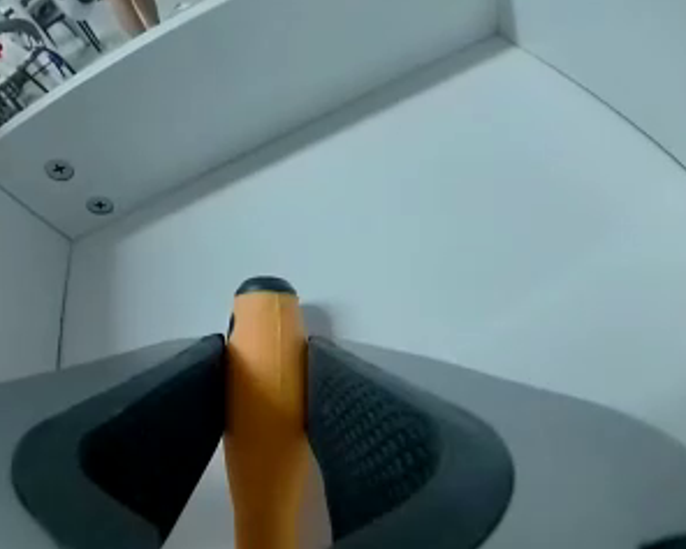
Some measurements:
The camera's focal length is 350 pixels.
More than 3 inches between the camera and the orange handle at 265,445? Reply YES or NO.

YES.

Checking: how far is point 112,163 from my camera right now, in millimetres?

The camera is 142 millimetres from point 112,163.

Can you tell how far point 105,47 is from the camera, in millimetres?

Roughly 1809 millimetres.

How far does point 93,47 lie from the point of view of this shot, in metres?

Maybe 1.871 metres.

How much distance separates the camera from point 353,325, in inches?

Estimated at 5.2 inches.

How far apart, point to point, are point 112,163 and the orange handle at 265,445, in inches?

Roughly 5.6 inches in a straight line.

